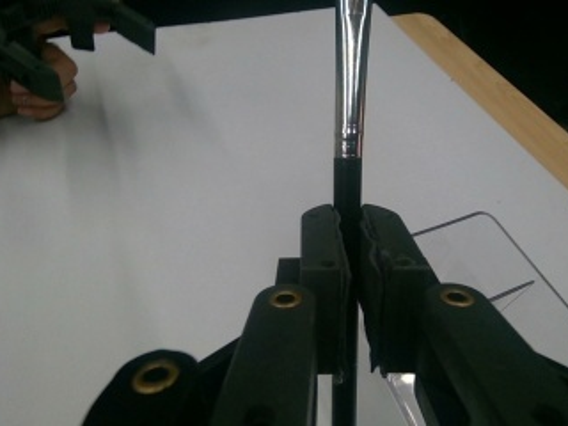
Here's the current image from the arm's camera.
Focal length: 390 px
### Tell me which of the spot at pixel column 59, row 265 and the silver ferrule is more distant from the lens.
the spot at pixel column 59, row 265

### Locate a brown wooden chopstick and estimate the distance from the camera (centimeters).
I can't find the brown wooden chopstick in this picture.

